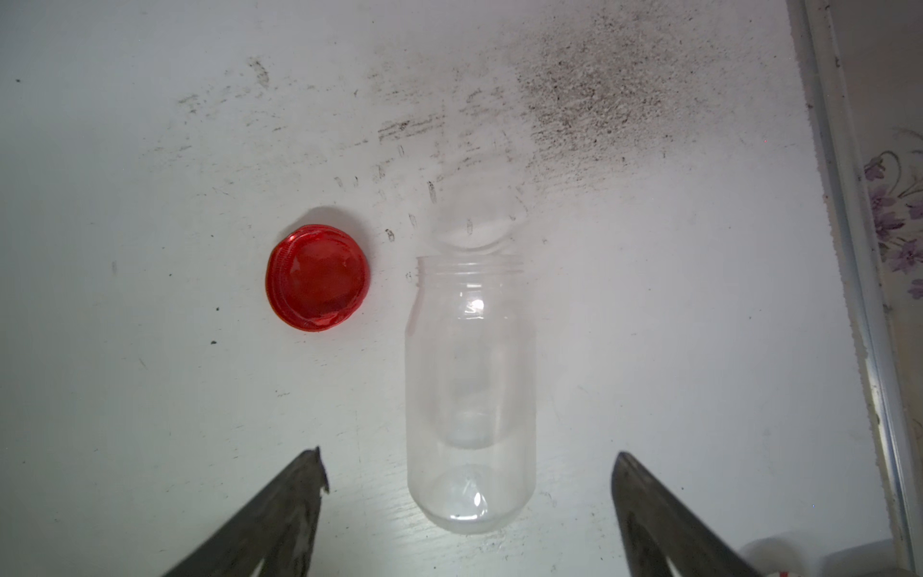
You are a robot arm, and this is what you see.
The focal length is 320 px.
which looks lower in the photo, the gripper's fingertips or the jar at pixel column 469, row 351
The gripper's fingertips.
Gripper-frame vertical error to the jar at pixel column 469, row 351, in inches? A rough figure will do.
Down by 2 inches.
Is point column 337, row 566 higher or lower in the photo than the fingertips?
Lower.
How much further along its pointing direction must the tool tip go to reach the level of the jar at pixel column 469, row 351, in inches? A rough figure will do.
5 inches.
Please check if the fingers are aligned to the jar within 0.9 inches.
Nope.
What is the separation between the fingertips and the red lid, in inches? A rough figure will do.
7 inches.
